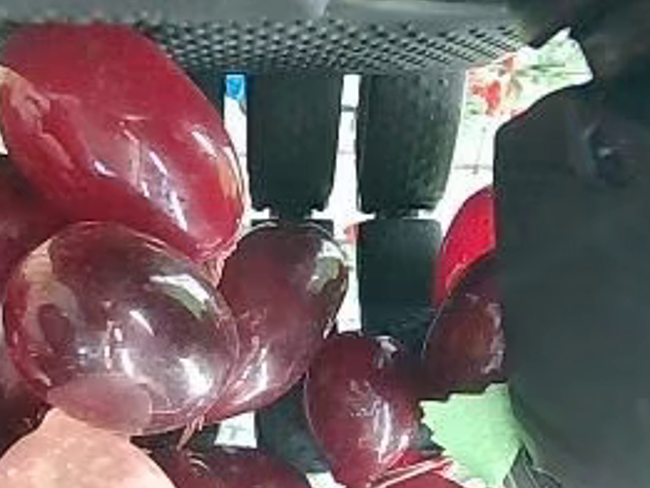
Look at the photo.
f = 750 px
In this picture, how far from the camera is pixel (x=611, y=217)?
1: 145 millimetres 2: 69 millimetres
2
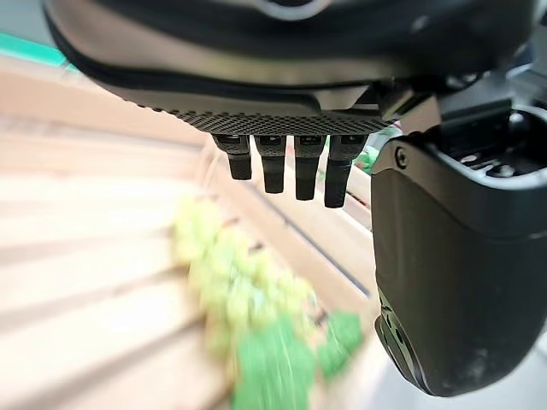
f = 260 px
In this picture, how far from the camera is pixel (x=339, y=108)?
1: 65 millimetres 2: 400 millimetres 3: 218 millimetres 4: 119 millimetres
1
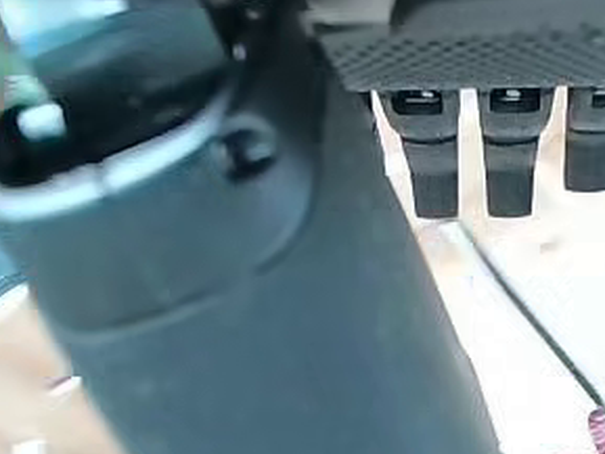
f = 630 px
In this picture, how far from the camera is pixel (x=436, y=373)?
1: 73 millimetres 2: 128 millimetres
1
